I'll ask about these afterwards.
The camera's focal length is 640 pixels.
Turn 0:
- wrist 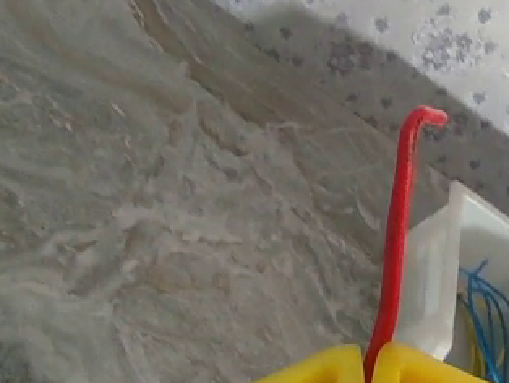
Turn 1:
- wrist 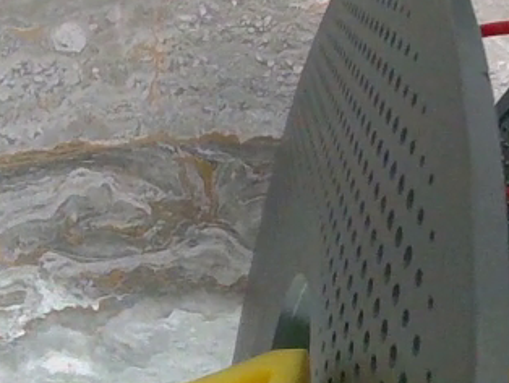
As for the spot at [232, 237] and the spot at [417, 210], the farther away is the spot at [232, 237].
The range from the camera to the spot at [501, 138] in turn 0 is 58.6 centimeters.
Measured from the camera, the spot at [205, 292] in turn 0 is 41.8 centimeters away.
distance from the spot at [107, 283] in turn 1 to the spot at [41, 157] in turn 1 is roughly 4.9 centimeters
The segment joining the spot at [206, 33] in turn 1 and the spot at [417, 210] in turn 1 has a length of 17.2 centimeters.
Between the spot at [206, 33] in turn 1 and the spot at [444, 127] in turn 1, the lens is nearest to the spot at [444, 127] in turn 1.
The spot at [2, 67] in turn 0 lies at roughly 42.2 centimeters from the camera.
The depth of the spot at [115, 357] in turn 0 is 37.2 centimeters.
